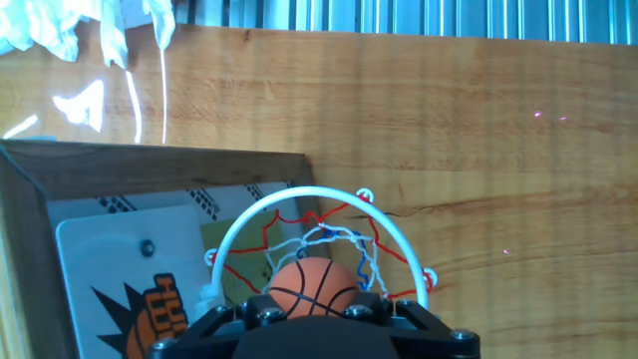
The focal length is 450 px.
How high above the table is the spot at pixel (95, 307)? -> 11.2 inches
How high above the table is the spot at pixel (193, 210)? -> 7.6 inches
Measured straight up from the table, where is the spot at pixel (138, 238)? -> 9.7 inches
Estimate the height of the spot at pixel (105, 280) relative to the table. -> 10.8 inches
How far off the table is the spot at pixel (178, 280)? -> 8.8 inches
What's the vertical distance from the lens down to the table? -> 20.6 inches
